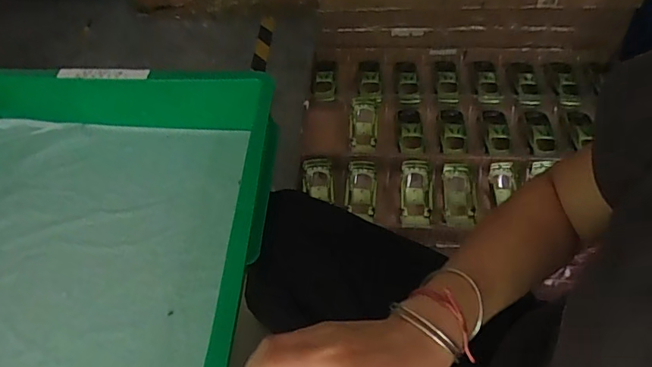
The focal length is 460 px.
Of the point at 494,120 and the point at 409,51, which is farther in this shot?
the point at 409,51

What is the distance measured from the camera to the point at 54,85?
0.497 m

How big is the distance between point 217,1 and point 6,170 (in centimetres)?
115.7

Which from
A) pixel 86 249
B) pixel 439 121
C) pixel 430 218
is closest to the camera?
pixel 86 249

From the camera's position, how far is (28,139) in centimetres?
53.9

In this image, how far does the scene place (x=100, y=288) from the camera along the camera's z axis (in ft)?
1.400

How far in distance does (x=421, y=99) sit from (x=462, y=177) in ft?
0.640

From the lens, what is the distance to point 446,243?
29.47 inches

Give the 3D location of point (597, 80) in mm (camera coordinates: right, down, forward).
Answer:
(536, -203, 911)

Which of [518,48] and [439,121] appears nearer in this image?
[439,121]

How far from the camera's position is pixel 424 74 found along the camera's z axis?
958 millimetres

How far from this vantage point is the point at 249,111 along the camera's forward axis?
50.4 centimetres

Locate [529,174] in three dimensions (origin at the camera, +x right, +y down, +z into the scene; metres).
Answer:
(0.347, -0.015, 0.786)

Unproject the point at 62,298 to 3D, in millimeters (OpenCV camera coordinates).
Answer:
(-242, 105, 422)

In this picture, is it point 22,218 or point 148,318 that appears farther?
point 22,218

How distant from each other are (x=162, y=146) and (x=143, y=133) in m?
0.034

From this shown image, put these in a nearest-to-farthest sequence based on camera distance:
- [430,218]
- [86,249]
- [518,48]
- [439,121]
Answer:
1. [86,249]
2. [430,218]
3. [439,121]
4. [518,48]

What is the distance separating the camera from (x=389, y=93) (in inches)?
36.72

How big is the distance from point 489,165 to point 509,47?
0.319m

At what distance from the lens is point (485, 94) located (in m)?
0.899

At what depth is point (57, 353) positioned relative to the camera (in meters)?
0.394

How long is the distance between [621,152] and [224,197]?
34.9 centimetres

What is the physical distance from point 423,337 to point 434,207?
518mm
